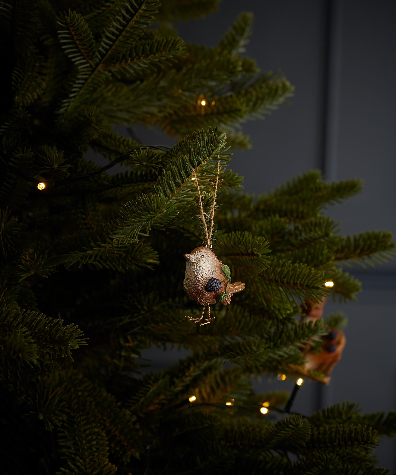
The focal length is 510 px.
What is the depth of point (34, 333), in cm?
38.7
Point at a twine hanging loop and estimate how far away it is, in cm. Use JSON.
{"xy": [212, 210], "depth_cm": 44.0}
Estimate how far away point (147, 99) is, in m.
0.598
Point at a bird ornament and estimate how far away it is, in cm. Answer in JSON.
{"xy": [208, 281], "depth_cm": 42.9}
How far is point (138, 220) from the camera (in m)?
0.390
